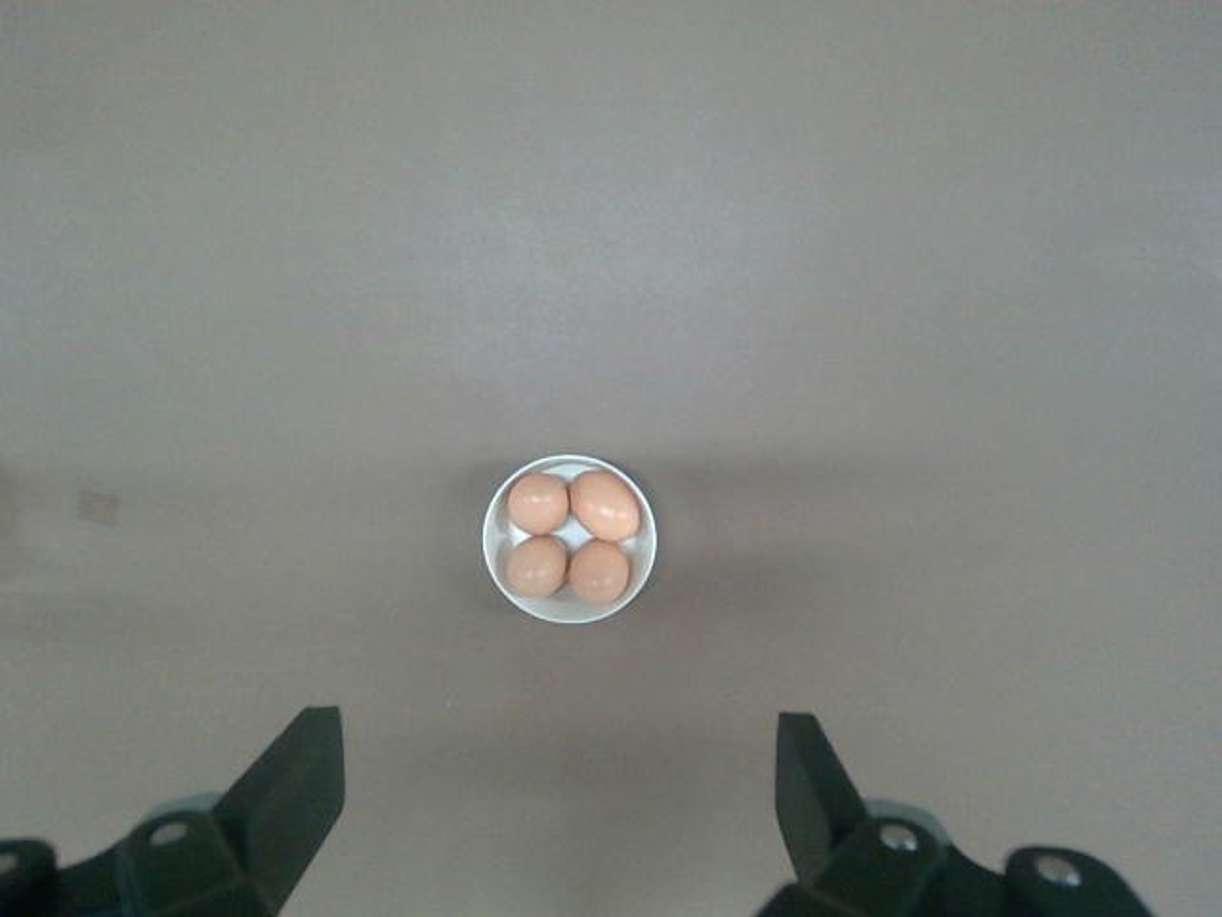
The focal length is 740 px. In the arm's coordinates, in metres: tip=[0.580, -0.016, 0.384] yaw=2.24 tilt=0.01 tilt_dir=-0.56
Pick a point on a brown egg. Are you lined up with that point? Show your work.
Brown egg: pixel (604, 505)
Spot straight below the gripper: (600, 487)
Error right in the image: about 0.002 m
Error up in the image: about -0.012 m
Image right, in the arm's axes = (cos(yaw), sin(yaw)) = (cos(2.24), sin(2.24)) = (-0.620, 0.784)
Image up, in the arm's axes = (-sin(yaw), cos(yaw)) = (-0.784, -0.620)
Move = error right * image right + error up * image up = 0.002 * (-0.620, 0.784) + (-0.012) * (-0.784, -0.620) = (0.008, 0.009) m
Target = tip + move = (0.580, -0.016) + (0.008, 0.009) = (0.588, -0.007) m
Length of the move = sqrt(0.008^2 + 0.009^2) = 0.012 m
Lined up (within 0.02 m)? 0.012 < 0.02, so yes
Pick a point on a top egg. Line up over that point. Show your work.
Top egg: pixel (537, 497)
Spot straight below the gripper: (600, 487)
Error right in the image: about -0.043 m
Error up in the image: about -0.004 m
Image right, in the arm's axes = (cos(yaw), sin(yaw)) = (cos(2.24), sin(2.24)) = (-0.620, 0.784)
Image up, in the arm's axes = (-sin(yaw), cos(yaw)) = (-0.784, -0.620)
Move = error right * image right + error up * image up = -0.043 * (-0.620, 0.784) + (-0.004) * (-0.784, -0.620) = (0.030, -0.031) m
Target = tip + move = (0.580, -0.016) + (0.030, -0.031) = (0.610, -0.047) m
Length of the move = sqrt(0.030^2 + (-0.031)^2) = 0.043 m
Lined up to begin with (within 0.02 m)? 0.043 >= 0.02, so no
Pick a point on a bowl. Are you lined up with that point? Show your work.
Bowl: pixel (562, 606)
Spot straight below the gripper: (600, 487)
Error right in the image: about -0.028 m
Error up in the image: about -0.084 m
Image right, in the arm's axes = (cos(yaw), sin(yaw)) = (cos(2.24), sin(2.24)) = (-0.620, 0.784)
Image up, in the arm's axes = (-sin(yaw), cos(yaw)) = (-0.784, -0.620)
Move = error right * image right + error up * image up = -0.028 * (-0.620, 0.784) + (-0.084) * (-0.784, -0.620) = (0.083, 0.030) m
Target = tip + move = (0.580, -0.016) + (0.083, 0.030) = (0.663, 0.014) m
Length of the move = sqrt(0.083^2 + 0.030^2) = 0.088 m
Lined up (within 0.02 m)? 0.088 >= 0.02, so no
